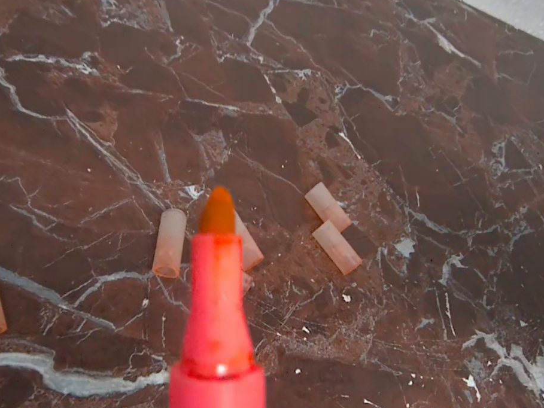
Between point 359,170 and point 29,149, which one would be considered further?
point 359,170

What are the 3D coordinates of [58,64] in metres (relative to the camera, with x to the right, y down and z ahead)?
(-0.142, -0.085, 0.261)

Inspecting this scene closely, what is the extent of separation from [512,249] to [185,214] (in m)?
0.307

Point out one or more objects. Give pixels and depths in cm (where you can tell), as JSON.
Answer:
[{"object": "pen caps", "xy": [167, 244], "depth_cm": 22.5}, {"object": "pink-red pen", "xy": [217, 396]}]

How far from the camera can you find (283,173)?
0.309 metres

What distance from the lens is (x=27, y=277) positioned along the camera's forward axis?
0.620 feet

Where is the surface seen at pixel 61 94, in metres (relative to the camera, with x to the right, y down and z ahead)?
(-0.136, -0.065, 0.251)

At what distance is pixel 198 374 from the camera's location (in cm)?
6.1

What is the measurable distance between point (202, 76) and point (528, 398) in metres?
0.333

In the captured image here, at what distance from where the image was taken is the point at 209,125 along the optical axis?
11.69 inches

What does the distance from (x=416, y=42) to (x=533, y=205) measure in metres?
0.203

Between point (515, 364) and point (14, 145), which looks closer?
point (14, 145)

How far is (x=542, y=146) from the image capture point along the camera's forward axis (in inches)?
20.28

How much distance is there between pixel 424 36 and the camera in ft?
1.673

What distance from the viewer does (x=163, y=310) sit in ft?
0.706

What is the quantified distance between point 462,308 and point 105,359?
26.9cm

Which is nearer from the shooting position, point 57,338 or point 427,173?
point 57,338

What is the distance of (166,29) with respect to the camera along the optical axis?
32.4 centimetres
